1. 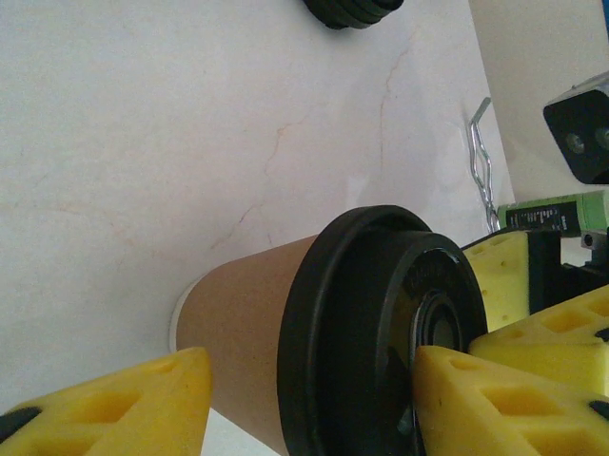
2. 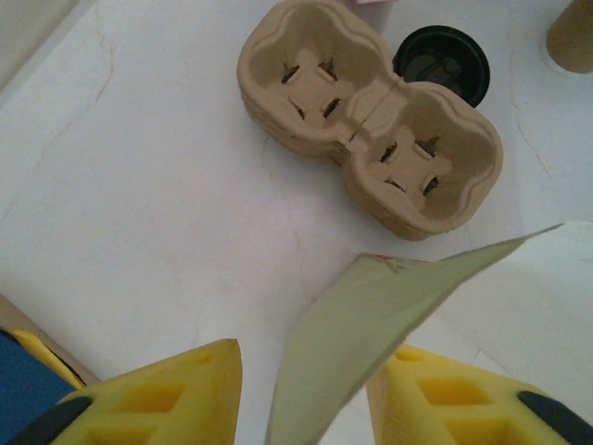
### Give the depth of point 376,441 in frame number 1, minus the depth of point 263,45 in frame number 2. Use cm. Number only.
-19.5

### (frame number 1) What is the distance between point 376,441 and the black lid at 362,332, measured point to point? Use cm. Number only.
2.3

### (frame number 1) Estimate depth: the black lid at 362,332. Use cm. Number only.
8.2

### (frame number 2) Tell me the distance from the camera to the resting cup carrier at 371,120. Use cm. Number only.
27.1

